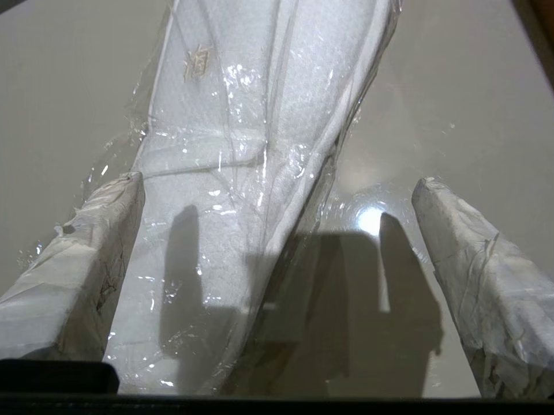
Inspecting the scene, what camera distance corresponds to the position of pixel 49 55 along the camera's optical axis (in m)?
0.224

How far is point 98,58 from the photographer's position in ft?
0.714

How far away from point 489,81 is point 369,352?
5.41 inches

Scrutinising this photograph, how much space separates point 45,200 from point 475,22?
252mm

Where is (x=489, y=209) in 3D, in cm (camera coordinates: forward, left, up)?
(17.2, -9.5, -0.1)

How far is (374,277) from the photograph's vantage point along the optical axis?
0.175 metres

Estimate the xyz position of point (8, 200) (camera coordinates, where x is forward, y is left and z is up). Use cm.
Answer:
(21.7, 16.8, 0.5)

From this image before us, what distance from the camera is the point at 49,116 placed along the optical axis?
0.718ft

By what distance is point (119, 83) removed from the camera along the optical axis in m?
0.213

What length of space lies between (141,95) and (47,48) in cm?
8.0

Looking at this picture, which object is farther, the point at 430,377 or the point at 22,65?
the point at 22,65

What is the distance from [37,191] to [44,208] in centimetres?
1.2

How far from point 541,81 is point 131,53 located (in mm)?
214

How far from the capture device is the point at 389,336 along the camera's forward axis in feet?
0.560

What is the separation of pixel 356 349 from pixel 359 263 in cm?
3.9

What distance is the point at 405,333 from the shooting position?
17.0 cm

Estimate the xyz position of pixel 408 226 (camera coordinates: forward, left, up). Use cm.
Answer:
(17.8, -6.1, -0.9)

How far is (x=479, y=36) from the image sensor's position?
0.598 ft

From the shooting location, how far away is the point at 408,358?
168 mm
